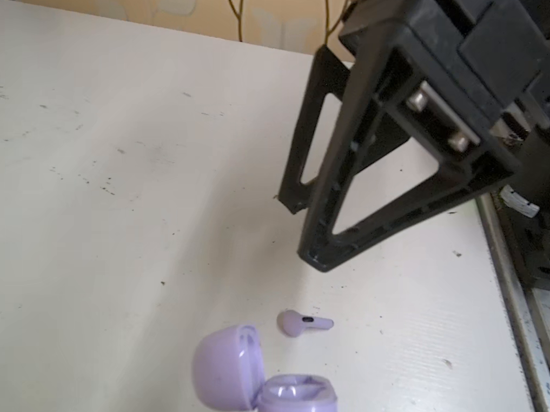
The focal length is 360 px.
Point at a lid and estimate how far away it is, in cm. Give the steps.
Location: (229, 378)
Opposite edges: (192, 372), (262, 366)
Apparent size = √((262 − 192)² + (372 − 366)²) = 70 px
Real size ≈ 1.9 cm
Distance from the camera = focal length × real size / apparent size = 360 × 1.9 / 70 = 9.8 cm
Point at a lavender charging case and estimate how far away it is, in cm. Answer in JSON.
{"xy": [293, 403], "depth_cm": 8.3}
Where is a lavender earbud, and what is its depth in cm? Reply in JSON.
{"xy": [293, 322], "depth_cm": 22.8}
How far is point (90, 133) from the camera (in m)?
0.349
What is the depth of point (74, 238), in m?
0.263
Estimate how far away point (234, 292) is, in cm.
24.7
